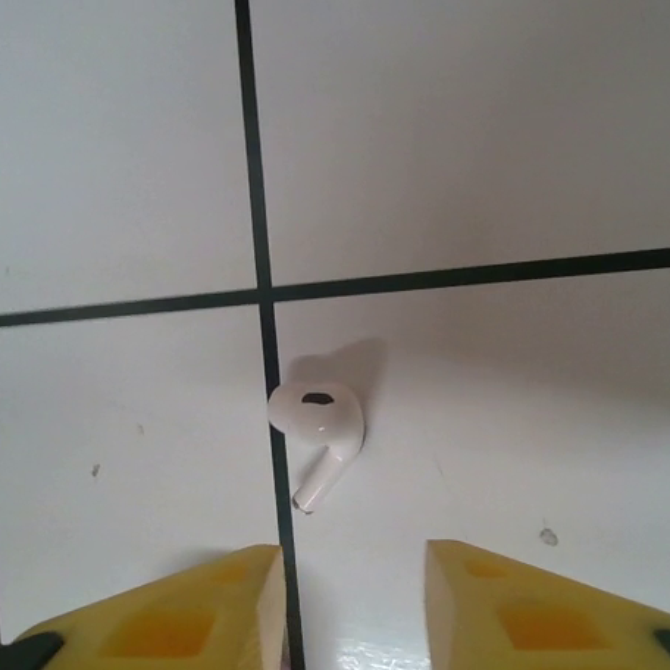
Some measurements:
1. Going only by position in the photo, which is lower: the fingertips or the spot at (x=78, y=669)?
the spot at (x=78, y=669)
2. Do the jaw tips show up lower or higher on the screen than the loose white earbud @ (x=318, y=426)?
lower
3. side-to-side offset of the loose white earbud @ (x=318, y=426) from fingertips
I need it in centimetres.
left 0.8 cm
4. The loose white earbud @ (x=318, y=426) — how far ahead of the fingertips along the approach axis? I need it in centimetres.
4.3 cm
